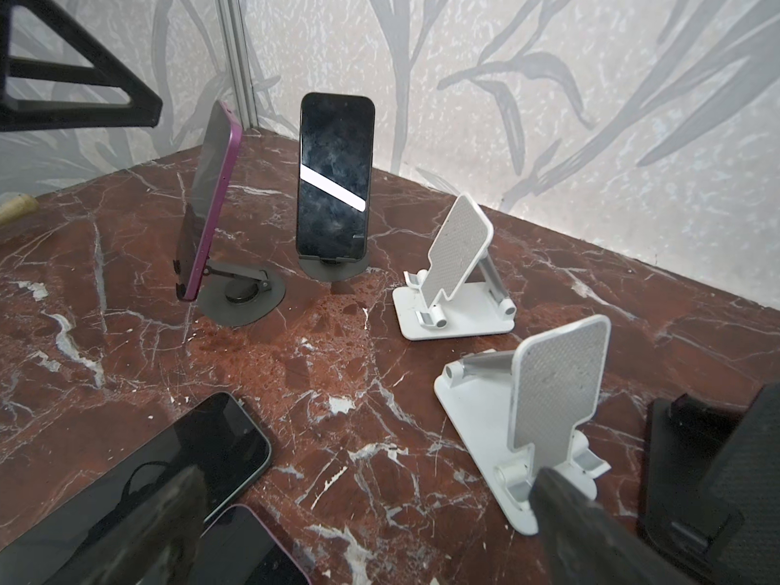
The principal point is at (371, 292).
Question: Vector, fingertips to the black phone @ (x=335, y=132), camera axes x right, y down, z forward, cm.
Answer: -3.0, -19.6, 22.3

